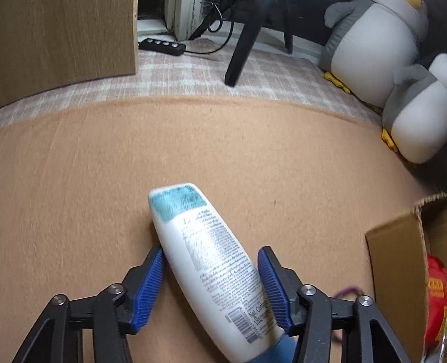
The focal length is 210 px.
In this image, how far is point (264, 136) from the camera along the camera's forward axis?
0.176 m

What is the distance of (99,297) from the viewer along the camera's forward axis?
0.061m

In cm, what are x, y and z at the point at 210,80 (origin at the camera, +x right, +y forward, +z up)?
(-1.3, 20.3, 10.8)

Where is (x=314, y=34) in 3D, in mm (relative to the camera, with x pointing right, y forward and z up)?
(178, 294, 285)

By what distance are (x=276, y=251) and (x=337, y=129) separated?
16.5 centimetres

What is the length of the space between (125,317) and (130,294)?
1.1cm

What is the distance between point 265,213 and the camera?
14.1cm

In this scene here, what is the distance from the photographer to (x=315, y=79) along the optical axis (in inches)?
10.38

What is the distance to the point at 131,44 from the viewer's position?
18.2cm

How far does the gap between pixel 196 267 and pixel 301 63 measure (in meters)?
0.335

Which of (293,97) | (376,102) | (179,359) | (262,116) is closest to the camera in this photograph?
(179,359)

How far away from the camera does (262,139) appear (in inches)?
6.84

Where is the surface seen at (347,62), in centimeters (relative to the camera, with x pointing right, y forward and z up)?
(19.8, 24.1, 19.1)

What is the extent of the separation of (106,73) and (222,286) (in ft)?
0.848

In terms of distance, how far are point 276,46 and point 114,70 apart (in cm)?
26.6

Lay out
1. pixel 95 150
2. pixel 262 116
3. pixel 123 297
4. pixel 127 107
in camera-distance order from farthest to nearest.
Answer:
pixel 262 116 → pixel 127 107 → pixel 95 150 → pixel 123 297

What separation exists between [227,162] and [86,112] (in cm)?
14.1

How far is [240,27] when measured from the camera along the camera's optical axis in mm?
286

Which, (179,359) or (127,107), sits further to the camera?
(127,107)

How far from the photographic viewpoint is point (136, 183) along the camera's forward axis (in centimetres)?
13.4

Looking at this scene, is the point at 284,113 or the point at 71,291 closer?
the point at 71,291

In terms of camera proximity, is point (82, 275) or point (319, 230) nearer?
point (82, 275)

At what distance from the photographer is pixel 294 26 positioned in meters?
0.289
